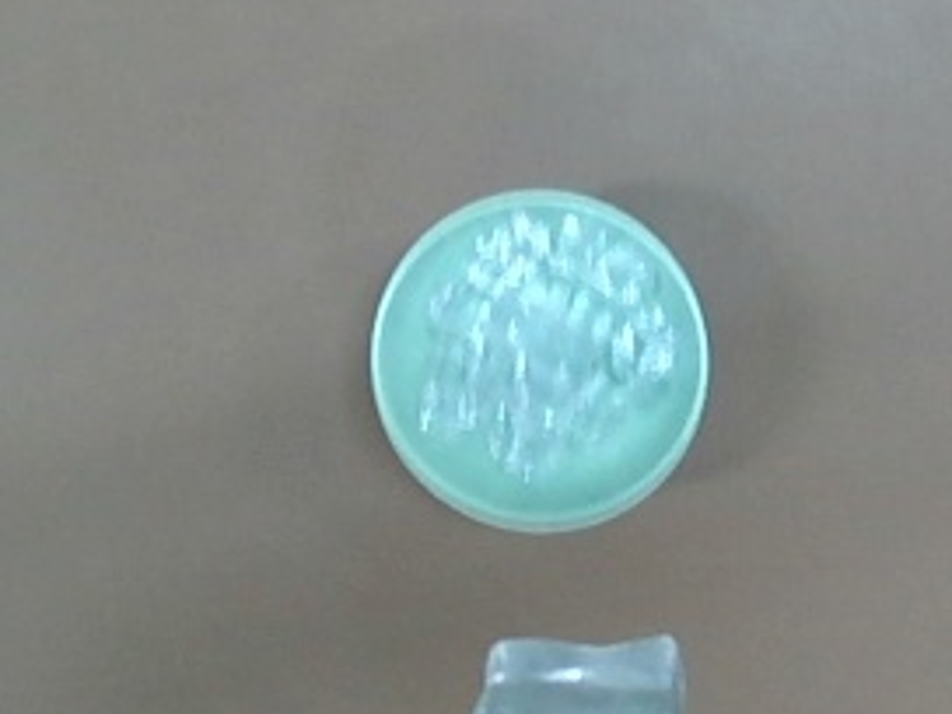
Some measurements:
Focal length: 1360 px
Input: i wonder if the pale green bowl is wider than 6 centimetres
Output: Yep.
